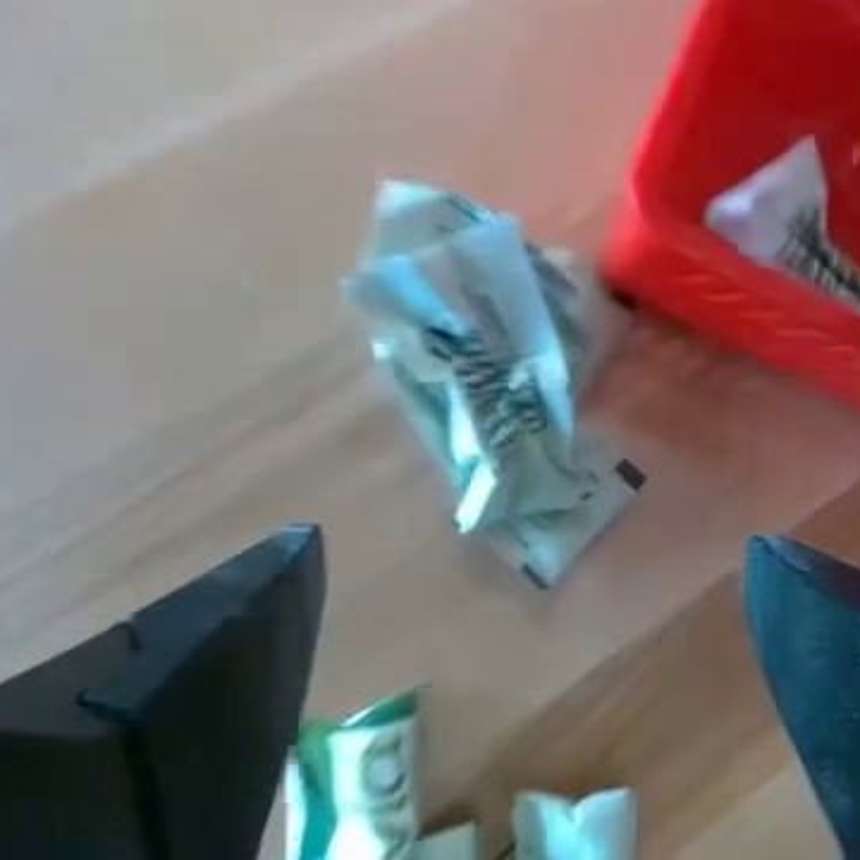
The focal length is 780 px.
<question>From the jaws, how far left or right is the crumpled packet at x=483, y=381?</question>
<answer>left 9 millimetres</answer>
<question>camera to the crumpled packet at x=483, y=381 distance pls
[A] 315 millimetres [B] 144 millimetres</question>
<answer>[B] 144 millimetres</answer>
